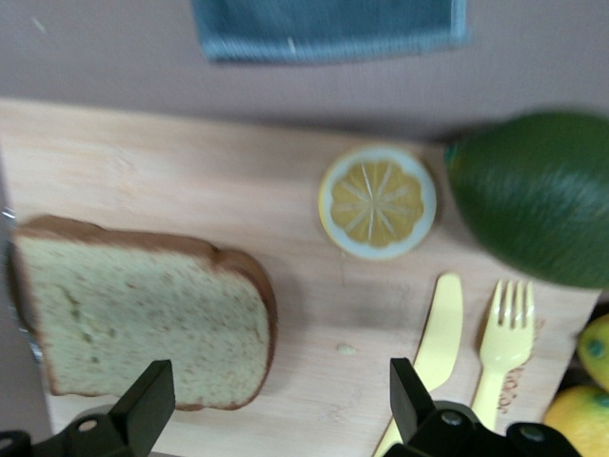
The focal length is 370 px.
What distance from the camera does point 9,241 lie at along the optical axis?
22.8cm

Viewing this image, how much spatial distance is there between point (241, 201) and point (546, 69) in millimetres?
159

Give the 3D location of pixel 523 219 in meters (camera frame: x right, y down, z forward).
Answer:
(0.077, -0.004, 0.130)

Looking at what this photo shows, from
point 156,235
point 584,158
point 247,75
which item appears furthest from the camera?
point 156,235

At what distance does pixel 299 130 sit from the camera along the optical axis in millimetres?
182

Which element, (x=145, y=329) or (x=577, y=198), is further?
(x=145, y=329)

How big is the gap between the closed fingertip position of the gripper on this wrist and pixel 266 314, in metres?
0.04

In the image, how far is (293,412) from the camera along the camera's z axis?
24.3 centimetres

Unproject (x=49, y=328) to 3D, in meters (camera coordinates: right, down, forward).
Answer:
(-0.153, 0.059, 0.217)

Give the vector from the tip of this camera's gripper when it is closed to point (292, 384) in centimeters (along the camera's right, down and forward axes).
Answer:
(0.2, 3.9, 7.1)

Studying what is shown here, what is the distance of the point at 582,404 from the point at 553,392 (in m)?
0.02

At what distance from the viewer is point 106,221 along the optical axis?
0.21 m

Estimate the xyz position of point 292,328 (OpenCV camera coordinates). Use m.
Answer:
(-0.008, 0.059, 0.220)

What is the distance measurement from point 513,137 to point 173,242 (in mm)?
167

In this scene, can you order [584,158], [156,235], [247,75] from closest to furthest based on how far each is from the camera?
[584,158], [247,75], [156,235]

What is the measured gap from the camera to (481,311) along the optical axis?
202 mm

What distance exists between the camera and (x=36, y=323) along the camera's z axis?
0.22 m

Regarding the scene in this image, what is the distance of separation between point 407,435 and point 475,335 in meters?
0.11

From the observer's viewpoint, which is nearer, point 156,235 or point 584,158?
point 584,158

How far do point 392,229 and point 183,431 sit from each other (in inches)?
8.19

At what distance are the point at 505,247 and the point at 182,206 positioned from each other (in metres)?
0.16

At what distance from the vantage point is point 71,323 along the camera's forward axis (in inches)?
8.44

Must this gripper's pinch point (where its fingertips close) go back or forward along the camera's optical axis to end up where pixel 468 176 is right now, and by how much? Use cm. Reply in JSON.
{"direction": "back", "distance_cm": 2.7}

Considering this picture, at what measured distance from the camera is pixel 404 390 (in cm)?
12.4

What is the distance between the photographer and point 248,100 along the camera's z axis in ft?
0.61

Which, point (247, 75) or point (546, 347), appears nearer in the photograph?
point (247, 75)

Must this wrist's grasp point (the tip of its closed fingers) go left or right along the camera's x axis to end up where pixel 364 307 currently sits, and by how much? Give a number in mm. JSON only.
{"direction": "right", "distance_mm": 44}
